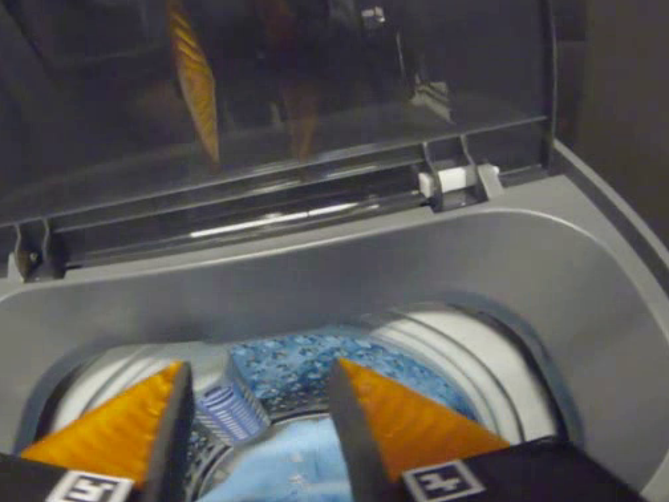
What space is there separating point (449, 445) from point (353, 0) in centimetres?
18.9

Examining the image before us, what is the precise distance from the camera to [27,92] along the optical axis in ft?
0.50

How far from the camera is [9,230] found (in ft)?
0.65

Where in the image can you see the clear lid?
(202, 29)

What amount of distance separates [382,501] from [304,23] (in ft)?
0.63

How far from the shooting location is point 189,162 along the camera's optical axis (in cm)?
20.3

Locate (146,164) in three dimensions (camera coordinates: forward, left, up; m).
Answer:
(0.198, 0.093, 0.049)

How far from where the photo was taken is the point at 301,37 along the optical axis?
0.17 m

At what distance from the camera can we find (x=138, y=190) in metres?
0.21

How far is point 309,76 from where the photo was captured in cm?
18.3

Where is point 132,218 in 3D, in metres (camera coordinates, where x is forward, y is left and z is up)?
(0.200, 0.101, 0.017)

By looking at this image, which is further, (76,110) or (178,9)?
(76,110)

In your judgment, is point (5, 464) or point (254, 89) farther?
point (254, 89)

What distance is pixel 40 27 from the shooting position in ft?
0.43

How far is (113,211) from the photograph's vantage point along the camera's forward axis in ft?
0.66

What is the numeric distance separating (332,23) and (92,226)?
0.17 m

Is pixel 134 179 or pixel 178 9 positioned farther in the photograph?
pixel 134 179

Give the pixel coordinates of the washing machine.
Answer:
(601,294)

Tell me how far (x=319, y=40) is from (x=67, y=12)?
0.11 m
